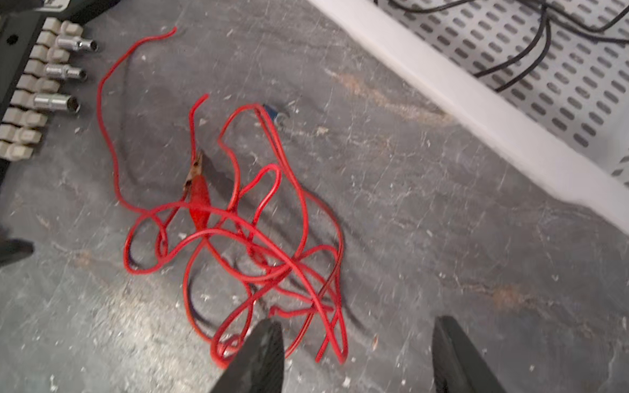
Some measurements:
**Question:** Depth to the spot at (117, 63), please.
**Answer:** 29.4 cm

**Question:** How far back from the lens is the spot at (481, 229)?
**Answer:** 22.0 cm

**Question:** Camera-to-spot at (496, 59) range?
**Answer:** 23.1 cm

